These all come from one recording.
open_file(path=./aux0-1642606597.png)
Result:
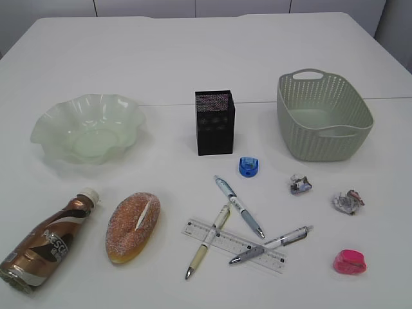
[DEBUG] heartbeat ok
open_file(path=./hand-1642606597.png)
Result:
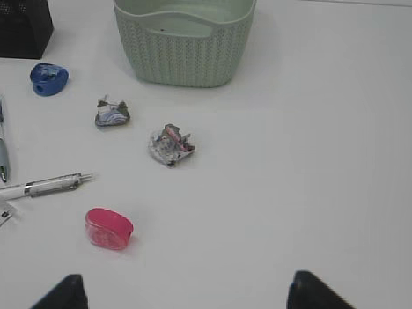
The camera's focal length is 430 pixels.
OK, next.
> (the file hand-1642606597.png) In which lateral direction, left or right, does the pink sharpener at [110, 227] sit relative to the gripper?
left
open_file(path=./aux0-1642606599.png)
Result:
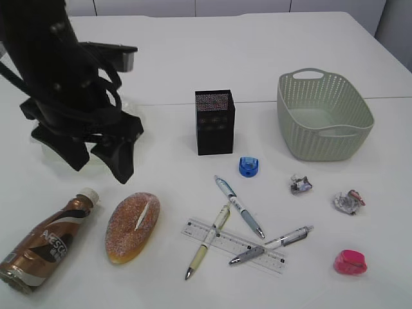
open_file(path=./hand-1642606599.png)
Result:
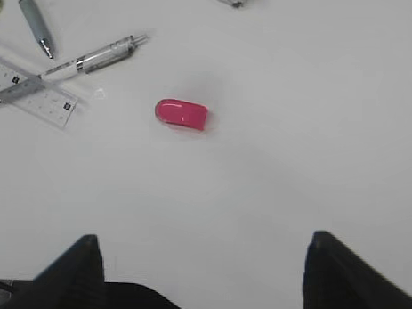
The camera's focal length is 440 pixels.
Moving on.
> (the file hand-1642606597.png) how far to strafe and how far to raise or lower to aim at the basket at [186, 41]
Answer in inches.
0.3 right and 1.2 up
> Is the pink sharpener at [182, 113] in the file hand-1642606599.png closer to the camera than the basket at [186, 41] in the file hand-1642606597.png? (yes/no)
yes
